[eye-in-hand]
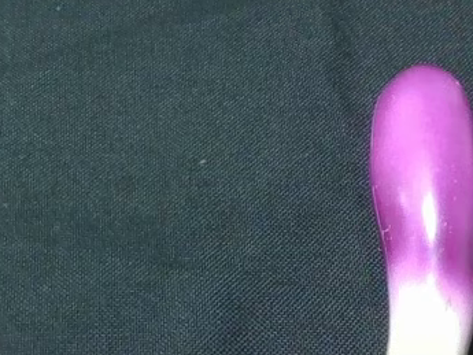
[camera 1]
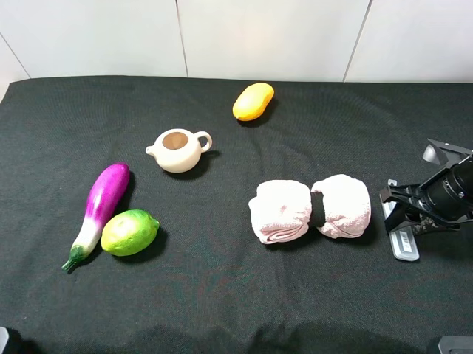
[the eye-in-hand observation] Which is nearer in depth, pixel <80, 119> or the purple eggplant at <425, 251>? I'd say the purple eggplant at <425, 251>.
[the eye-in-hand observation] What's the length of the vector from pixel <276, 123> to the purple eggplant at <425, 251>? 0.112 m or so.
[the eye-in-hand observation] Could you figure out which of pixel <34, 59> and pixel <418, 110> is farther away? Pixel <34, 59> is farther.
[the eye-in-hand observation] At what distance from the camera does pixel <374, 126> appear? Somewhere near 0.410 m.
